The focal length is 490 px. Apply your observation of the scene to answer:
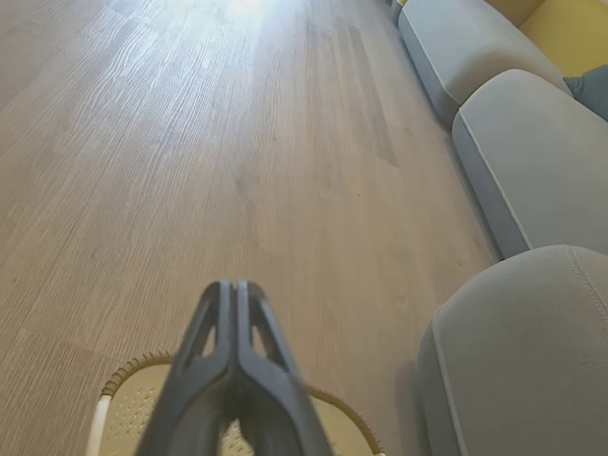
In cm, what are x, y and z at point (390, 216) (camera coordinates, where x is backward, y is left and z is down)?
(-119.2, -20.3, -2.7)

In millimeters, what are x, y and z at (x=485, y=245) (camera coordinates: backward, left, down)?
(-1391, -492, 50)

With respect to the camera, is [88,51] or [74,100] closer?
[74,100]

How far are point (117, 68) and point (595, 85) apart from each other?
1.659 meters

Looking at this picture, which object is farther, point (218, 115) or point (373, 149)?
point (373, 149)

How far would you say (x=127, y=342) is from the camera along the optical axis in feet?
1.899

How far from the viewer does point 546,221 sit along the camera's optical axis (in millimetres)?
1238

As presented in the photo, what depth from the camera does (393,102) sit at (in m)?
1.810

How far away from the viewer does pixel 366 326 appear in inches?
34.16

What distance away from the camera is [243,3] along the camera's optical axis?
5.449 ft

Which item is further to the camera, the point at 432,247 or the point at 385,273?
the point at 432,247

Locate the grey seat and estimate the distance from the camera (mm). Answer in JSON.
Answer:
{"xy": [604, 448], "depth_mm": 489}

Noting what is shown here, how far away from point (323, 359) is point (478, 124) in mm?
1156

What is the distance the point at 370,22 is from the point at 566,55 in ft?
2.927

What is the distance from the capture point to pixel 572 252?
2.203 ft

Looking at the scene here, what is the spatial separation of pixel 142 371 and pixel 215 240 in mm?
386

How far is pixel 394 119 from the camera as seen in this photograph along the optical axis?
1.675 metres

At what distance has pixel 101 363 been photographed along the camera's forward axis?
1.769 feet
